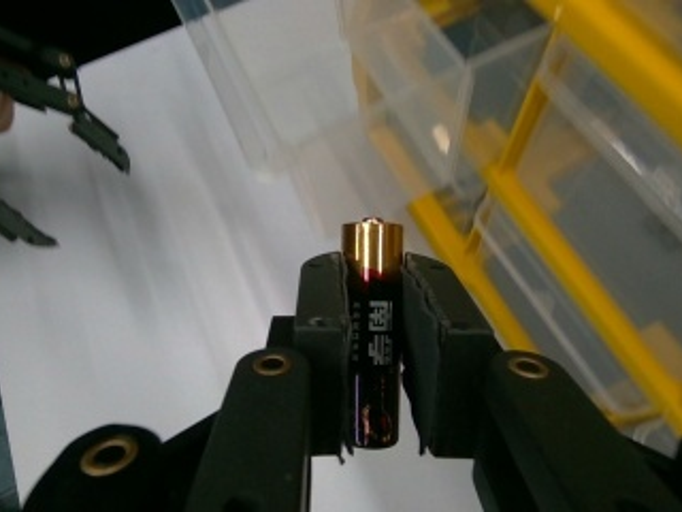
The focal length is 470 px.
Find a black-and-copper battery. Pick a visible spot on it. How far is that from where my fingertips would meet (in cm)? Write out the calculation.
Where the fingertips would meet: pixel (362, 283), depth ≈ 11.2 cm
Black-and-copper battery: pixel (371, 237), depth ≈ 10.1 cm
Forward = object depth - fingertip depth = 10.1 - 11.2 = -1.1 cm
Right of the fingertips ≈ 0.1 cm
Down from the fingertips ≈ -1.0 cm
Distance = √(forward² + right² + down²) = √((-1.1)² + 0.1² + (-1.0)²) = 1.5 cm
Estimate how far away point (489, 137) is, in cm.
19.9
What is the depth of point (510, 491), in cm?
6.3
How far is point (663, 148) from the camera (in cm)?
13.3
